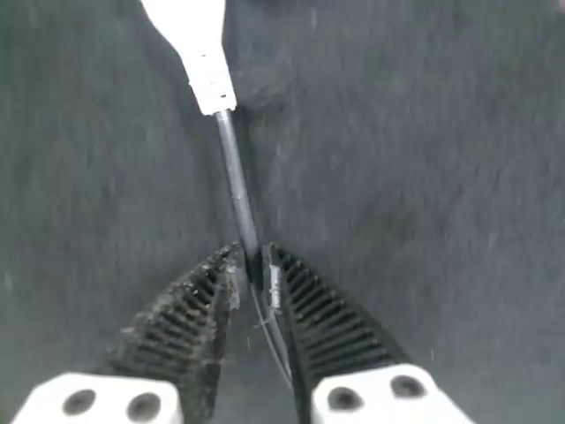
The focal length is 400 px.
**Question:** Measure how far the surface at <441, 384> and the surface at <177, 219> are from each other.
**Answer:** 0.149m

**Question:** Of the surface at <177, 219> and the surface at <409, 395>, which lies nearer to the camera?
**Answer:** the surface at <409, 395>

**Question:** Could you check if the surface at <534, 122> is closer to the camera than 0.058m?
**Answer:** no

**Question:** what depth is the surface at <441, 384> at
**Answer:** 0.193m

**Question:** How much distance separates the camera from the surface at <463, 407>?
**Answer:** 0.202m

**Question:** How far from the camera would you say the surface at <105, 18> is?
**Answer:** 0.110m

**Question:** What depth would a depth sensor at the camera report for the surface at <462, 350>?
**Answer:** 0.185m

